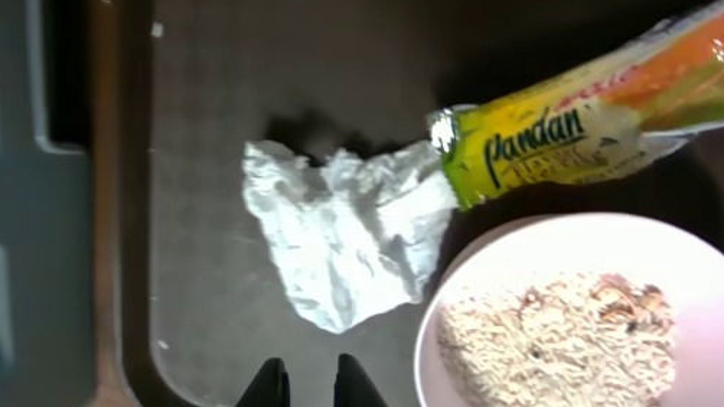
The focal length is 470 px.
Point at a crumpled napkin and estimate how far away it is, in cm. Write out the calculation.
Pixel: (348, 235)
Endpoints: (264, 237), (442, 237)
Apparent size = 442 - 264 = 178 px
True size ≈ 8.0 cm
Depth = focal length * true size / apparent size = 470 * 8.0 / 178 = 21.1 cm
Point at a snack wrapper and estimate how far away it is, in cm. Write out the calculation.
Pixel: (594, 120)
Endpoints: (599, 57), (646, 164)
Apparent size = sqrt((646 - 599)^2 + (164 - 57)^2) = 117 px
True size ≈ 4.6 cm
Depth = focal length * true size / apparent size = 470 * 4.6 / 117 = 18.5 cm
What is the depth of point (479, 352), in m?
0.213
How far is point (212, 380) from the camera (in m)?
0.258
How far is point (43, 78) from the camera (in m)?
0.202
